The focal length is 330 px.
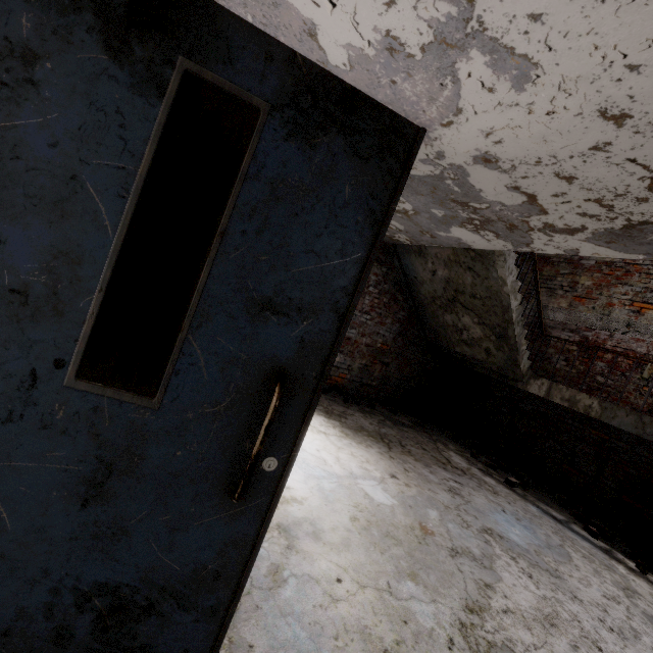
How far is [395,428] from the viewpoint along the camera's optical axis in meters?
5.85

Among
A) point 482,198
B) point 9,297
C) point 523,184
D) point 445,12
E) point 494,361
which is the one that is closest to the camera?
point 9,297

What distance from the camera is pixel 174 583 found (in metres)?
1.06

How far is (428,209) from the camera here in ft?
13.9

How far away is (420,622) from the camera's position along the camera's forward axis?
6.38 feet

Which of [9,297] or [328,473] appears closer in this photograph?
[9,297]

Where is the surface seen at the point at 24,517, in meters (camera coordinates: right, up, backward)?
(-0.85, -0.54, -0.93)

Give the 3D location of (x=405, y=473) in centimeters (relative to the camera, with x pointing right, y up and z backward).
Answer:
(97, -182, -402)

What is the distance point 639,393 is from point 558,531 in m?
3.70

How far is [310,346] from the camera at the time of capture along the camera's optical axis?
105 cm

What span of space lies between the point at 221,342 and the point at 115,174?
20.5 inches

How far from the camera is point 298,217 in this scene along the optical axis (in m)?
0.98

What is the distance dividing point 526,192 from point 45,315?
357cm

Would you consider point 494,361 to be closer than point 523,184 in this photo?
No

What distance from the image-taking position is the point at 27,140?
804 millimetres

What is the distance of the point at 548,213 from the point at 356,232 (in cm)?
314

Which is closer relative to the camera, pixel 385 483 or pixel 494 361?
pixel 385 483

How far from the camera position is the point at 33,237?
84 centimetres

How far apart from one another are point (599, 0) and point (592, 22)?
0.34 feet

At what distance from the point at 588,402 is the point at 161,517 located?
6.45 m

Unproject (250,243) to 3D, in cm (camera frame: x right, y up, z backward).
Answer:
(-22, 24, -96)

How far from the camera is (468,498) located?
404 cm

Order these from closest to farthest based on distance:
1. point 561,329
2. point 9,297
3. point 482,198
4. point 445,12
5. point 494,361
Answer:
point 9,297 → point 445,12 → point 482,198 → point 494,361 → point 561,329
